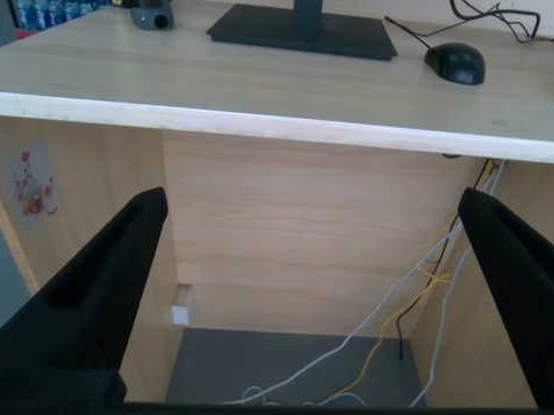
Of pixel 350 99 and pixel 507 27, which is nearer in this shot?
pixel 350 99

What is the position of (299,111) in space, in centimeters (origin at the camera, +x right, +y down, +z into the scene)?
(1.7, -7.6, 29.6)

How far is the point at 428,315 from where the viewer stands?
1025mm

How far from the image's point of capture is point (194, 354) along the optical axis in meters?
1.06

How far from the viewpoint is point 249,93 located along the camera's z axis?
12.34 inches

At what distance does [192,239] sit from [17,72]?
0.64 m

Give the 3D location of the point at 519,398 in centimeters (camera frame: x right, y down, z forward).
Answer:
(45.8, 36.1, 68.0)

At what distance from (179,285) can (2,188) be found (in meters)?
0.71

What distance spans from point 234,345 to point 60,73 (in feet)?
3.06

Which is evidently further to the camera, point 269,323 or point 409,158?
point 269,323

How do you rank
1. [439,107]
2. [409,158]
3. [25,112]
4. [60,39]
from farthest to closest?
[409,158] → [60,39] → [439,107] → [25,112]

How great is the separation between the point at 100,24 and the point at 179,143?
1.098 ft

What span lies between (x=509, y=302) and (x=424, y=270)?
926 mm

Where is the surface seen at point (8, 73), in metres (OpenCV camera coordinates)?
(-0.215, -0.108, 0.301)

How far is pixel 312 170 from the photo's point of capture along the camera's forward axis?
79.9 cm

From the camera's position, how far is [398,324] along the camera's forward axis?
1.08 meters

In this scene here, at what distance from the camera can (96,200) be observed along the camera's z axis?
1.637 ft

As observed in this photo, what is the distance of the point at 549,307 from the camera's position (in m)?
0.08

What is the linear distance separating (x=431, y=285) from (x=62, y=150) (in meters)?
0.91

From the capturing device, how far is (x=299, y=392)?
101.2cm

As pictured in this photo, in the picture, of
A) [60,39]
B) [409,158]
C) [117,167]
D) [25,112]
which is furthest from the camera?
[409,158]

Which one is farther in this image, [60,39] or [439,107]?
[60,39]

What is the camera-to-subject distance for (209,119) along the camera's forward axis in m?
0.29
